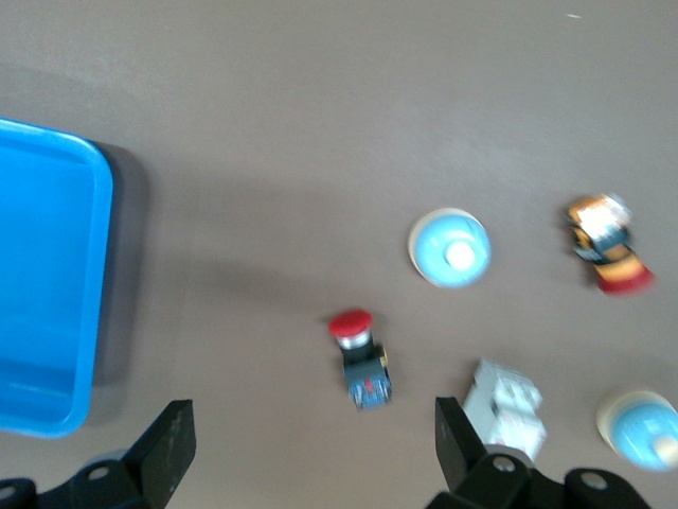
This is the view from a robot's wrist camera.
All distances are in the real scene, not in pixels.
The spot at pixel x=209, y=243 and the spot at pixel x=94, y=259 sit about 0.089 m from each other.
The spot at pixel x=449, y=416 lies at roughly 0.131 m from the camera.
Measured in 3D, the distance from the spot at pixel x=352, y=195 to the spot at pixel x=577, y=164 is 0.188 m.
The depth at the spot at pixel x=442, y=81 is 0.325 m.
